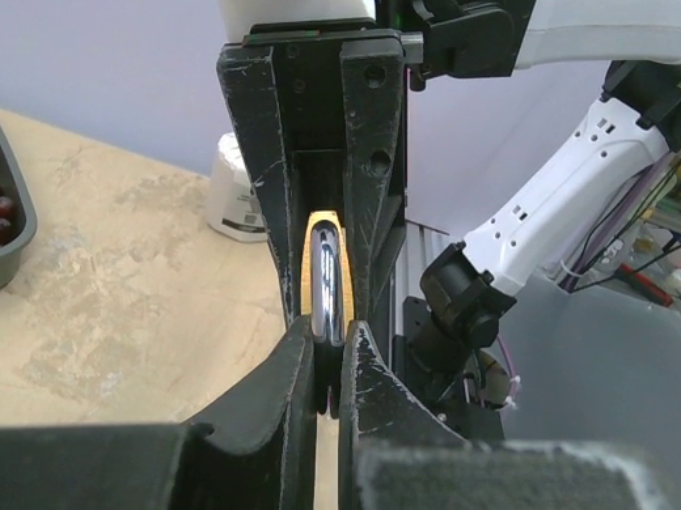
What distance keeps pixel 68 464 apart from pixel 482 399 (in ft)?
1.898

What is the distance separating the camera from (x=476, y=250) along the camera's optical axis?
0.498m

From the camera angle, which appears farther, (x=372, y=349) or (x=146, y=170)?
(x=146, y=170)

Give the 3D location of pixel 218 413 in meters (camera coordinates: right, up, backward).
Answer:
(-0.020, -0.026, -0.083)

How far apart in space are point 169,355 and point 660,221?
1.199 meters

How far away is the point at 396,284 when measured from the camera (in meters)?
0.690

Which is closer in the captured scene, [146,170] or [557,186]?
[557,186]

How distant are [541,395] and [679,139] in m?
0.333

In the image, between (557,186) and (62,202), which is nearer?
(557,186)

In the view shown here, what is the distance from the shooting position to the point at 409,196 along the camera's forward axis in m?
0.805

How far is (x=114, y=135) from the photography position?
0.782 m

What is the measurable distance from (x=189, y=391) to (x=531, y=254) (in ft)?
1.114

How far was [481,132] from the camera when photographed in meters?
0.729

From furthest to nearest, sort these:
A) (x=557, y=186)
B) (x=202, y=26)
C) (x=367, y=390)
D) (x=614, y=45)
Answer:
(x=202, y=26), (x=557, y=186), (x=614, y=45), (x=367, y=390)

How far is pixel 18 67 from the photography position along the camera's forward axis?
73.7cm

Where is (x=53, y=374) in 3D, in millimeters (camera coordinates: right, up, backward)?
(-243, -101, -440)

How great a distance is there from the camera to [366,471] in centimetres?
3.3

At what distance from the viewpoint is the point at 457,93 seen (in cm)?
70.0

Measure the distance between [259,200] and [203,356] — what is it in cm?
34.0

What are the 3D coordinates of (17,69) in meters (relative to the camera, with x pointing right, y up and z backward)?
(-0.462, 0.266, -0.740)

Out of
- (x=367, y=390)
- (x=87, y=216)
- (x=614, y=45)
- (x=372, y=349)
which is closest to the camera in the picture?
(x=367, y=390)

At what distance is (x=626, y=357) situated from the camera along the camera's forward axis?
2.359 feet

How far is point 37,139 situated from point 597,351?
2.701ft
